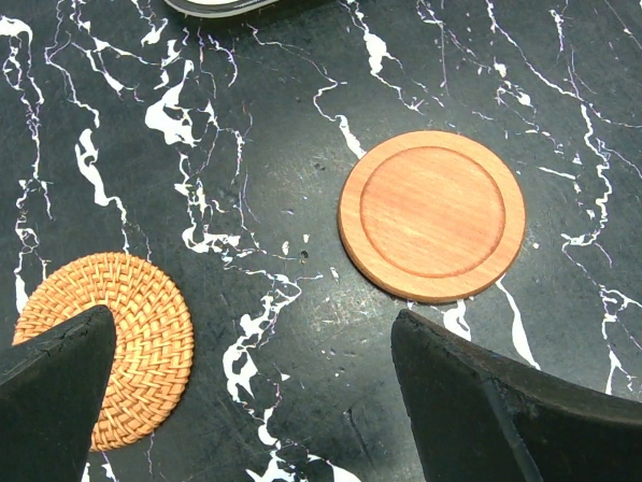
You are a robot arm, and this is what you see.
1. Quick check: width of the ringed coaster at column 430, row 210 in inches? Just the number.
3.5
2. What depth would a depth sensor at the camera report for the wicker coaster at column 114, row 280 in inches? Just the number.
9.5
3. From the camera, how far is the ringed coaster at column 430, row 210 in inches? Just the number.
9.0
